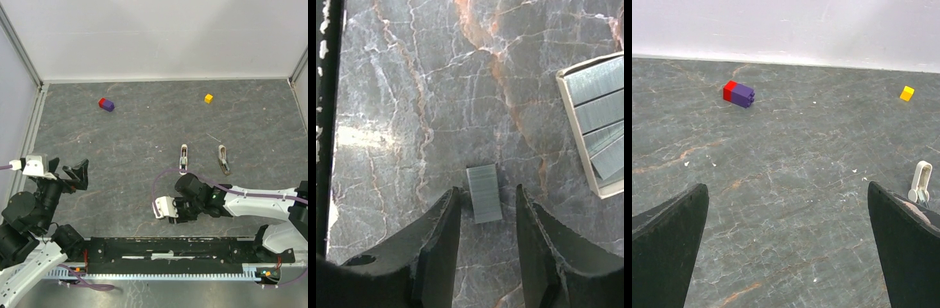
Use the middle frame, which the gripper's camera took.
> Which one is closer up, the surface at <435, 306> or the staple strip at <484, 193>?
The surface at <435, 306>
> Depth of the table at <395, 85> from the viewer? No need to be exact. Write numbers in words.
Fourteen centimetres
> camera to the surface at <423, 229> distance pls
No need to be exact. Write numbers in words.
Ten centimetres
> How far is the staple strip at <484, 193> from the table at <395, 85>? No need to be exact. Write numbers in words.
Six centimetres
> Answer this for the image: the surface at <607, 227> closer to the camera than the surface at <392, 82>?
No
